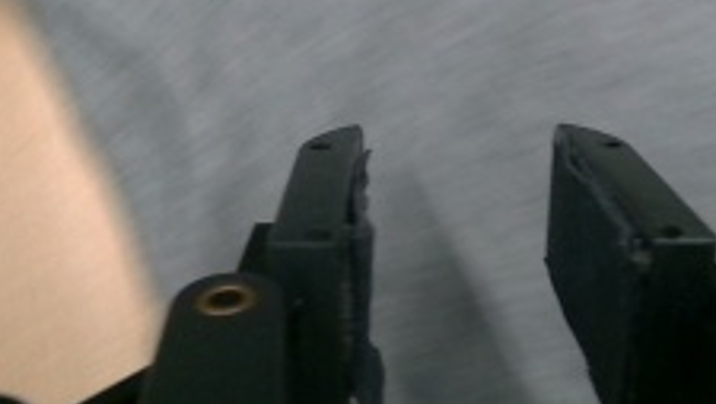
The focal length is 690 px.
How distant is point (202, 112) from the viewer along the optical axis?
0.17 m

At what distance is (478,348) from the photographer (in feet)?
0.46

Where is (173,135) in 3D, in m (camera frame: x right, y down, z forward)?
(-0.045, -0.017, 0.173)

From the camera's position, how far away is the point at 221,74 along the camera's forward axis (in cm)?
17.2

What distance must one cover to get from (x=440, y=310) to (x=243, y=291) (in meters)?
0.08

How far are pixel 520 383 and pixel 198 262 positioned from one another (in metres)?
0.08

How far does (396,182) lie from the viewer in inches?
6.07

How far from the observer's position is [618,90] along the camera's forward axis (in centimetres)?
14.9

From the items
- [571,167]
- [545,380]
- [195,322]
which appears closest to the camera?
[195,322]

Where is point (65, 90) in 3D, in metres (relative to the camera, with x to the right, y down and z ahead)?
(-0.076, -0.029, 0.182)

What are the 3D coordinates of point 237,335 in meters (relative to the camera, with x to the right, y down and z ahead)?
(-0.011, 0.012, 0.066)

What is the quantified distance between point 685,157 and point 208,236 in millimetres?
107

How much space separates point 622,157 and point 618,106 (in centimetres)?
6.6

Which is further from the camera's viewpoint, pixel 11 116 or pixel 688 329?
pixel 11 116

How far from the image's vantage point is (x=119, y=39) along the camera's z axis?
0.18 m

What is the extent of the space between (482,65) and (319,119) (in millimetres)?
40

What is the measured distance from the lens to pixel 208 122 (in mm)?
171

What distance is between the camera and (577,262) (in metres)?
0.09

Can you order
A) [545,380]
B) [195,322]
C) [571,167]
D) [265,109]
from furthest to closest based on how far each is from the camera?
1. [265,109]
2. [545,380]
3. [571,167]
4. [195,322]

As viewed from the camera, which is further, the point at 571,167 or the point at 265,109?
the point at 265,109

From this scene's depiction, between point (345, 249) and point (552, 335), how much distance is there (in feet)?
0.25

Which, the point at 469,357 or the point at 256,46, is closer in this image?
the point at 469,357

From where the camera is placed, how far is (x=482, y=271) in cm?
14.4
